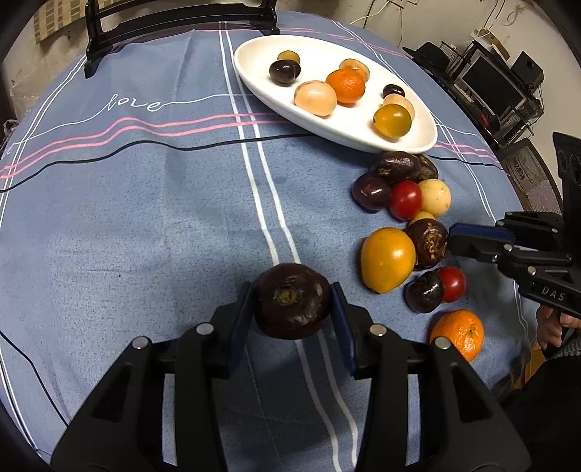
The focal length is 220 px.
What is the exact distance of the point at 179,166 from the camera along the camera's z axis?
146mm

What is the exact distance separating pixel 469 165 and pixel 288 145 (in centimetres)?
28.9

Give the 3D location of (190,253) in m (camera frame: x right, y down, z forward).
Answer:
(-0.060, 0.014, 0.124)

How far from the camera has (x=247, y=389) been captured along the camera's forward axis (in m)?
0.100

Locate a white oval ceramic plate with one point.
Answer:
[255, 77]

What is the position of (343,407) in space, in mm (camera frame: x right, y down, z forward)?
(33, 110, 102)

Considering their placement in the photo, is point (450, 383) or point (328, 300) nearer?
point (450, 383)

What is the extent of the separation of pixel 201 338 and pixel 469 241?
172 millimetres

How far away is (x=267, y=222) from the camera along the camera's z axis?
0.486ft

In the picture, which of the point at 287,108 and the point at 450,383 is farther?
the point at 287,108

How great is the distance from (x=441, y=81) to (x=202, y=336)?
51.70 inches

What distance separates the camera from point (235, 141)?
6.67 inches

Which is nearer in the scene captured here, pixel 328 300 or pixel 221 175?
pixel 328 300

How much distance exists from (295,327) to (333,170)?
130 mm

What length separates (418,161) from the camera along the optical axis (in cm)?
16.0

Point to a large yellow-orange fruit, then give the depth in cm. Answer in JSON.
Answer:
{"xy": [387, 258], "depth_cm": 12.4}

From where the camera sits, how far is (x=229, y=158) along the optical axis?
16.3cm

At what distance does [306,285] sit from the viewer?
0.110 m

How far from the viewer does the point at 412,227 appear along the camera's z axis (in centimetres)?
14.7

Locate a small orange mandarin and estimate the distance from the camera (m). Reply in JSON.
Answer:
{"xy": [346, 85], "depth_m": 0.193}
